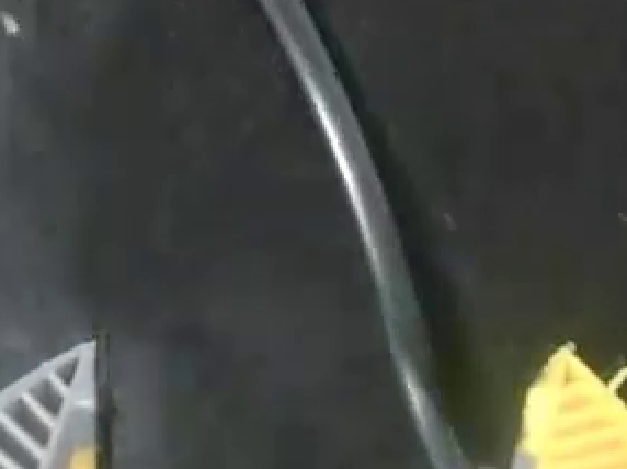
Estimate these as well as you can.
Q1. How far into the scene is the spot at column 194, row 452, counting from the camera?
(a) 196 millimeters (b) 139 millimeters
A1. (b) 139 millimeters

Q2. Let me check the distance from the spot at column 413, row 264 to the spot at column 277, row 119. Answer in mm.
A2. 27 millimeters.

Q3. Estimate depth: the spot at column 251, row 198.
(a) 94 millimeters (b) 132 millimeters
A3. (b) 132 millimeters

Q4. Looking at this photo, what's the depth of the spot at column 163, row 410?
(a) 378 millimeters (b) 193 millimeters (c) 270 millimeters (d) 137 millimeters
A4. (d) 137 millimeters

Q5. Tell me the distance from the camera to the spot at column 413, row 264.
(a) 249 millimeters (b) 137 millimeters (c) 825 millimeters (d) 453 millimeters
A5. (b) 137 millimeters

